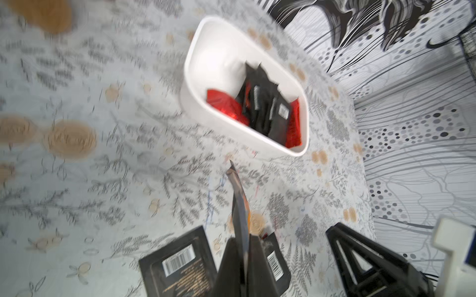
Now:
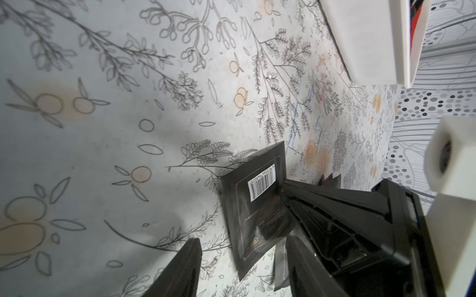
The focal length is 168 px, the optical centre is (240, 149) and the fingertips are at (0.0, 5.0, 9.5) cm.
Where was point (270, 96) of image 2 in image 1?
[180, 196]
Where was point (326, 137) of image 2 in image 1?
[253, 204]
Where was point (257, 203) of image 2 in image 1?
[174, 277]
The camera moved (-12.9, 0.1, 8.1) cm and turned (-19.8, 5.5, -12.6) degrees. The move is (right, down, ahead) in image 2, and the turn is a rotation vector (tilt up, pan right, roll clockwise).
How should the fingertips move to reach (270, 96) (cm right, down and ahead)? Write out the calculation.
Same point in image 1: (180, 196)
Lens distortion: small
Without the rotation = (180, 196) rotated by (19.8, -5.5, 12.6) degrees = (160, 122)
Disparity in x = 160 - 270 = -110 px
Pixels from centre = 160 - 240 = -80 px
Depth = (focal length · move right - pixels from centre · move ahead) / disparity = (168 · (-12.9) - (-80) · 8.1) / (-110) = (-2167.2 - (-648)) / (-110) = -1519.2 / (-110) = 13.8 cm
Right of the camera ≈ 2.4 cm
Down from the camera ≈ -4.1 cm
From the fingertips = (right, down, depth) - fingertips = (2.4, -4.1, 13.8) - (0.0, 5.0, 9.5) = (2.4, -9.1, 4.3) cm
Would closing now pinch that exact spot? no
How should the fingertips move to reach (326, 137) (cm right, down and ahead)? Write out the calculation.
Same point in image 1: (253, 204)
Lens distortion: small
Without the rotation = (253, 204) rotated by (19.8, -5.5, 12.6) degrees = (231, 144)
Disparity in x = 231 - 326 = -95 px
Pixels from centre = 231 - 240 = -9 px
Depth = (focal length · move right - pixels from centre · move ahead) / disparity = (168 · (-12.9) - (-9) · 8.1) / (-95) = (-2167.2 - (-72.9)) / (-95) = -2094.3 / (-95) = 22.0 cm
Right of the camera = (x - centre x) · depth / focal length = (326 - 240) · 22.0 / 168 = 11.3 cm
Down from the camera = (y - centre y) · depth / focal length = (137 - 149) · 22.0 / 168 = -1.6 cm
From the fingertips = (right, down, depth) - fingertips = (11.3, -1.6, 22.0) - (0.0, 5.0, 9.5) = (11.3, -6.6, 12.5) cm
Would closing now pinch that exact spot? no
